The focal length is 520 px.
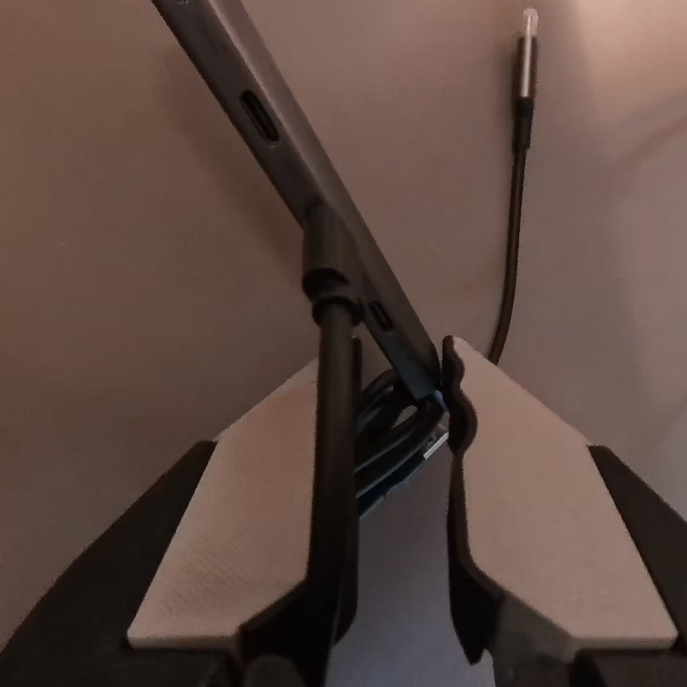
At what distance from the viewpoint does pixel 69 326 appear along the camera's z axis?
13.1 cm

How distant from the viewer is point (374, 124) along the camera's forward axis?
6.77 inches

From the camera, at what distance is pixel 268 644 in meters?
0.063

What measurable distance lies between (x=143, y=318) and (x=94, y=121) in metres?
0.045

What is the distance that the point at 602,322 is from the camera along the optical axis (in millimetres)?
241

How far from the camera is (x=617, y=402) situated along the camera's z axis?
25.2 centimetres

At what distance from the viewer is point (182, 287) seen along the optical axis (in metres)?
0.143

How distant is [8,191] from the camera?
12.5 cm

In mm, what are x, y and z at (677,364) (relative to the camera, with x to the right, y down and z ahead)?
(197, 13, 283)

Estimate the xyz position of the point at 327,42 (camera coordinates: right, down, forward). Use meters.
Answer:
(-0.003, -0.087, 0.163)

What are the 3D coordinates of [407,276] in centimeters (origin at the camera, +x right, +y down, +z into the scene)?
(2.4, -2.2, 18.0)

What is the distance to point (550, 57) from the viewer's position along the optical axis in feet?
0.699

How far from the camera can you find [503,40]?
19.9cm
